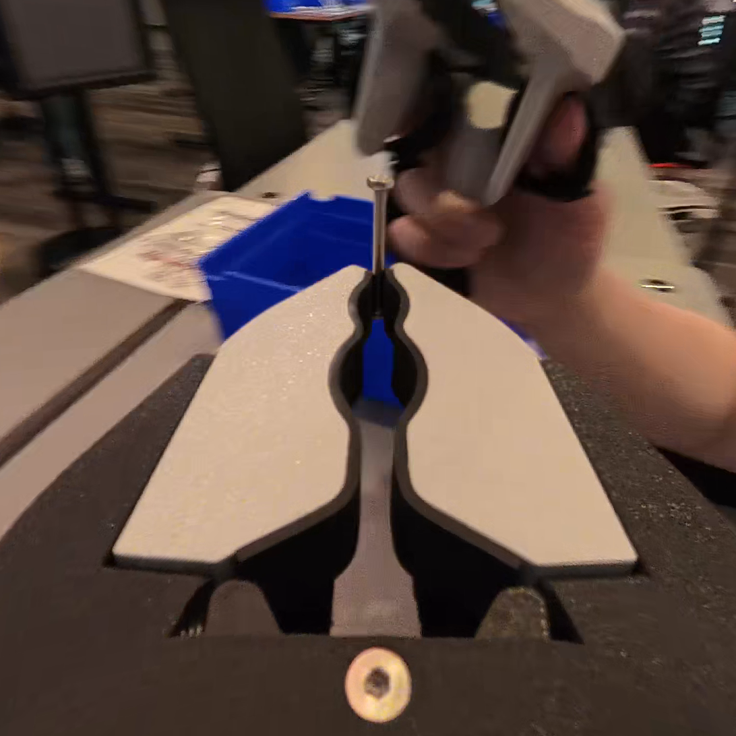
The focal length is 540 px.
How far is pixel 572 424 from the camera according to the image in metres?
0.08

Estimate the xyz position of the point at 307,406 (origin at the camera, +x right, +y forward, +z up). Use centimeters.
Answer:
(-0.9, 8.7, -0.5)

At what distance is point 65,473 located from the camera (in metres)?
0.08

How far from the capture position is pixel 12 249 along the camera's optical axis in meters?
2.21

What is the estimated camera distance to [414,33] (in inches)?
6.09

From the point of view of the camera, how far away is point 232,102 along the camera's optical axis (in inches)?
47.70

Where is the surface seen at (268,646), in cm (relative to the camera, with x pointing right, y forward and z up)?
(-0.9, 5.6, -2.6)

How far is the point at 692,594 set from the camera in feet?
0.21

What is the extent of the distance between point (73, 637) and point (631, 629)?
5.8cm

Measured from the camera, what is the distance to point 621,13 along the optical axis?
214 mm

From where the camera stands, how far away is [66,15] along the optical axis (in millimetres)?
760

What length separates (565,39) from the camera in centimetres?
12.4

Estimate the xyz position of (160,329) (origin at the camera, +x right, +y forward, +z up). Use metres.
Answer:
(-0.211, 0.561, 0.044)
